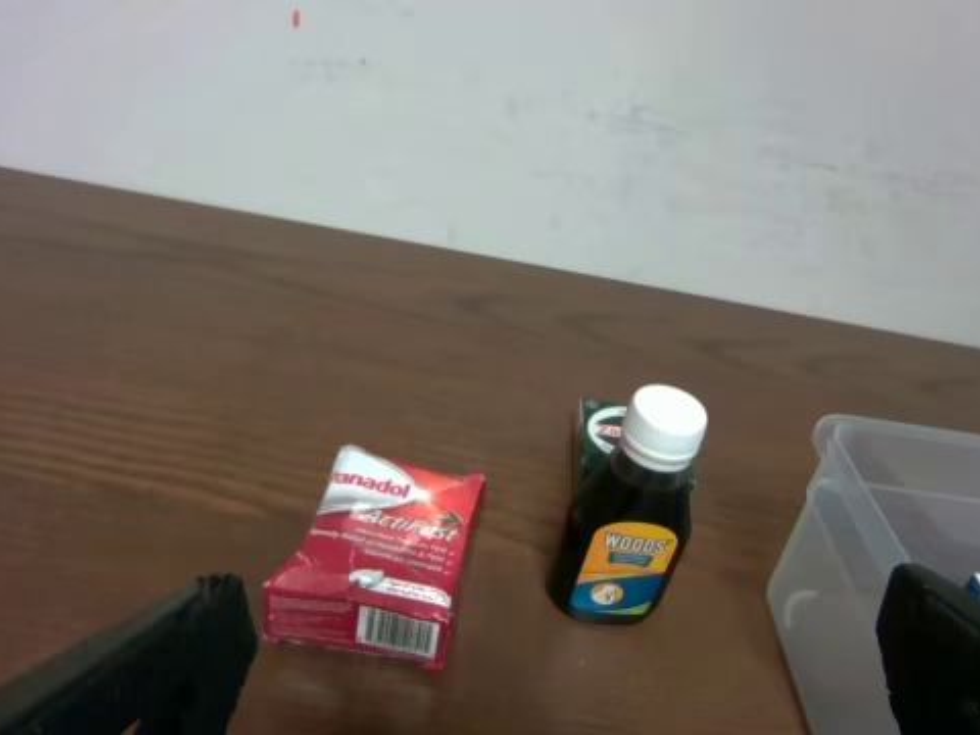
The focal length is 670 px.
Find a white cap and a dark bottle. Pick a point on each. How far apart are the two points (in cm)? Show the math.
White cap: pixel (664, 421), depth ~ 24.5 cm
Dark bottle: pixel (629, 513), depth ~ 25.9 cm
Offset in the image plane ~ 3.9 cm
Depth offset = 25.9 - 24.5 = 1.4 cm
Distance = sqrt(offset in the image plane**2 + depth offset**2) = sqrt(3.9**2 + 1.4**2) = 4.1 cm
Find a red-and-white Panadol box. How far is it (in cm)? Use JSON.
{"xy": [362, 591], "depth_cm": 24.6}
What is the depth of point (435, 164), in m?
0.558
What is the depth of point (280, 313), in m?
0.460
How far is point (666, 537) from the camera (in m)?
0.266
